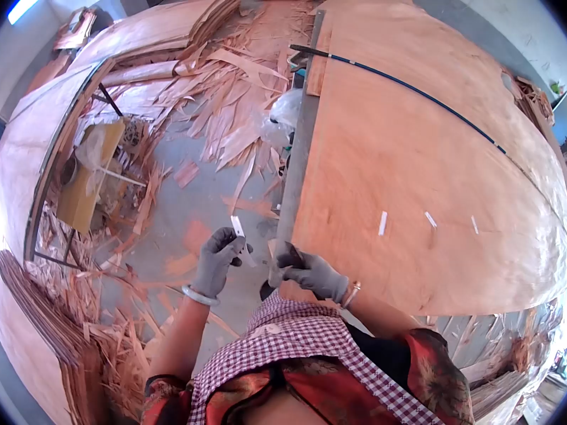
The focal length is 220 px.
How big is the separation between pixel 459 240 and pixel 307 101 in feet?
2.089

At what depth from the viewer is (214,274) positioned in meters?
0.342

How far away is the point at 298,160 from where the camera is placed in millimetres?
552

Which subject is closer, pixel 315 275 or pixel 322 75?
pixel 315 275

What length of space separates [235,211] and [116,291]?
113.6 centimetres

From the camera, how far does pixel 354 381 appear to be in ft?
0.539

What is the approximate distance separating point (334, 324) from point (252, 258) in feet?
3.366

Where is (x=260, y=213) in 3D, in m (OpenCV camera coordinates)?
(-0.138, 0.004, 1.330)

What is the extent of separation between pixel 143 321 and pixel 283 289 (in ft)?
4.255

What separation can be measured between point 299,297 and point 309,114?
498mm

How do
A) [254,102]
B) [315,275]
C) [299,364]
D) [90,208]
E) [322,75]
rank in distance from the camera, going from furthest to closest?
[254,102] → [90,208] → [322,75] → [315,275] → [299,364]

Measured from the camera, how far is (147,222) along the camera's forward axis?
1.326m

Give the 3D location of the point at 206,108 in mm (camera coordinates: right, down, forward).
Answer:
(-603, -824, 1508)

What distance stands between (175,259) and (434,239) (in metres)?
1.368

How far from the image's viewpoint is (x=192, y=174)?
54.78 inches

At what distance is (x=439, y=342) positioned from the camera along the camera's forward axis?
0.234 m

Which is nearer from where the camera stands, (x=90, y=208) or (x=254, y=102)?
(x=90, y=208)

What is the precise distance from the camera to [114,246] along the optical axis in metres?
1.277

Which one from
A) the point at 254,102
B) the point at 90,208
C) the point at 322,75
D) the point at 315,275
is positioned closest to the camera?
the point at 315,275

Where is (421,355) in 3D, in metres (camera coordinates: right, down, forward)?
(0.160, 0.165, 0.175)

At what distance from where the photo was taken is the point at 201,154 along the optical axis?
4.710ft

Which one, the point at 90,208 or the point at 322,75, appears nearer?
the point at 322,75

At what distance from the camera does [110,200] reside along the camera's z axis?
94.1cm
